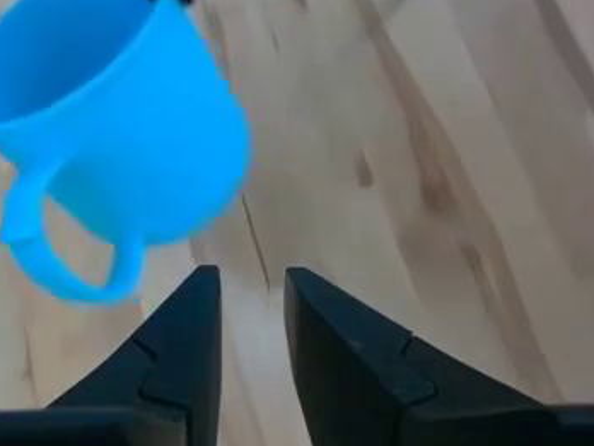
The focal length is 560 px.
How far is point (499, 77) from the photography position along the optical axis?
390 mm

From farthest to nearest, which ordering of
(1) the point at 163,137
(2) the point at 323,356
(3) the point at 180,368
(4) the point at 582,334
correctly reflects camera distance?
(4) the point at 582,334 → (1) the point at 163,137 → (2) the point at 323,356 → (3) the point at 180,368

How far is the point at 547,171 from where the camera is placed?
0.376m

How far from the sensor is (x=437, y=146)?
38.4 centimetres

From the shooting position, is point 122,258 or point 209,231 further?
point 209,231

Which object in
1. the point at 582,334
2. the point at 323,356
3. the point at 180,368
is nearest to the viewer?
the point at 180,368

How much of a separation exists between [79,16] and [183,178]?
7.6cm

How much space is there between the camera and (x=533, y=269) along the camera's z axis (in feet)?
1.198

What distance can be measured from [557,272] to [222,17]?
28.6 centimetres

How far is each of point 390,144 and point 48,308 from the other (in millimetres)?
266

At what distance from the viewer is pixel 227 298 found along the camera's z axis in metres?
0.374

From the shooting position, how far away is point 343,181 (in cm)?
38.3

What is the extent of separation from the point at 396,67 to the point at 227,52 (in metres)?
0.122

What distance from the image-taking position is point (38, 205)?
0.157m

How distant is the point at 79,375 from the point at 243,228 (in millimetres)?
153

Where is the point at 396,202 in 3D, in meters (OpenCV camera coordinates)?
(0.064, -0.014, 0.379)

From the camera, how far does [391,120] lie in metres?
0.389

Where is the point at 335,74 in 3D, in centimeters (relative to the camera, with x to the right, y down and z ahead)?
(2.6, -10.6, 39.8)

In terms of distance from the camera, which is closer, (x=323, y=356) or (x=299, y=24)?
(x=323, y=356)

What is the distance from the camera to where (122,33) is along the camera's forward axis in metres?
0.205

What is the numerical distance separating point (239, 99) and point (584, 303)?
10.00 inches

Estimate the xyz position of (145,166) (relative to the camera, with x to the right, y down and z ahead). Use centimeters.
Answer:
(-5.1, -1.9, 18.0)
